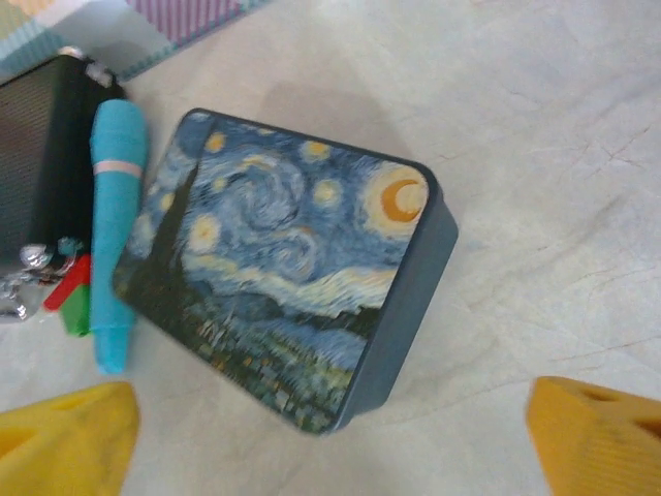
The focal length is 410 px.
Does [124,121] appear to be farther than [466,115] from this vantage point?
Yes

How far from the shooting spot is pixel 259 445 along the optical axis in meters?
0.264

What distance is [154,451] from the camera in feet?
0.989

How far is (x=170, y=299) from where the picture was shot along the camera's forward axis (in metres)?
0.226

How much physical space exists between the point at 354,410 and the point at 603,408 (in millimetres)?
124

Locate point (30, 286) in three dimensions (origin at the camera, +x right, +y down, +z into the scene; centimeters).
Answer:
(-29.4, 3.7, 40.1)

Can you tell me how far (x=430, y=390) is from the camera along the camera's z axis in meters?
0.226

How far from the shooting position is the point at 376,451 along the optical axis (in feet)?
0.760

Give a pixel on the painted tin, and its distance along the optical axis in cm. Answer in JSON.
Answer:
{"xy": [300, 269], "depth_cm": 19.3}

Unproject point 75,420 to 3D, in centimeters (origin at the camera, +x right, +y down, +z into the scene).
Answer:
(-4.6, 3.1, 7.4)

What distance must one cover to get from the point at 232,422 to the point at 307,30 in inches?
12.02

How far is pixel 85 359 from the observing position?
0.358 meters

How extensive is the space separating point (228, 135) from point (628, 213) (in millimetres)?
217

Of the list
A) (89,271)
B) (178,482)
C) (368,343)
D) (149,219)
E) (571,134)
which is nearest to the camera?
(368,343)

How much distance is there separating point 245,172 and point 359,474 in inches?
7.24

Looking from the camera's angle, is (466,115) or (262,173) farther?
(466,115)

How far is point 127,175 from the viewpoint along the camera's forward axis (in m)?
0.342

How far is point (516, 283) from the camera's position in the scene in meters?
0.219
